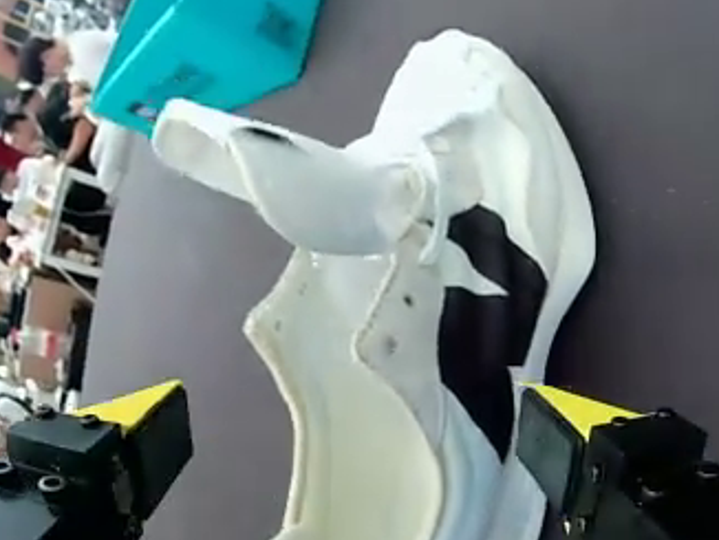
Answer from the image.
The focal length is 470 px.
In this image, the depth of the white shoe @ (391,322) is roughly 14.6cm.
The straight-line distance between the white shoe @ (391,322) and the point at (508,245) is 6.4cm.
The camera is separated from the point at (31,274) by 211.6cm.
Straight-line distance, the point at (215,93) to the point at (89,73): 198.3cm.
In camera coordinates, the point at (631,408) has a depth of 17.3cm.
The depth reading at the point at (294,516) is 17.2cm.
